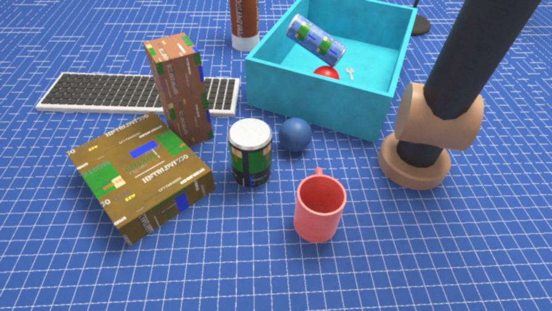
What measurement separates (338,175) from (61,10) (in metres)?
1.034

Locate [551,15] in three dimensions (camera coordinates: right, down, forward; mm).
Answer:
(940, -477, 1107)

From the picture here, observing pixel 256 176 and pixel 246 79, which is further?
pixel 246 79

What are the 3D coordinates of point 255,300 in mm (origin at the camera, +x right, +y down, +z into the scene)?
(-29, 207, 465)

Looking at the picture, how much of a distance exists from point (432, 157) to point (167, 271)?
479 mm

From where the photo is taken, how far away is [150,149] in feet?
1.887

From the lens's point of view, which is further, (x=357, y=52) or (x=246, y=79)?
(x=357, y=52)

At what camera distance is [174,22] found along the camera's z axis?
1.001m

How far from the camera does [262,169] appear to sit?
562 mm

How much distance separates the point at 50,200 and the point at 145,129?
200mm

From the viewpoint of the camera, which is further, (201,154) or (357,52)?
(357,52)

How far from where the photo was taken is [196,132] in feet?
2.104

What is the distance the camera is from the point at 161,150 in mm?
573

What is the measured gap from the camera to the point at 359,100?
0.623m

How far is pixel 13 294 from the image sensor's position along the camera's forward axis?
1.511ft

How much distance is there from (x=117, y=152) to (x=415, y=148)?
522mm

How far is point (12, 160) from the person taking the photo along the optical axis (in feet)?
2.042
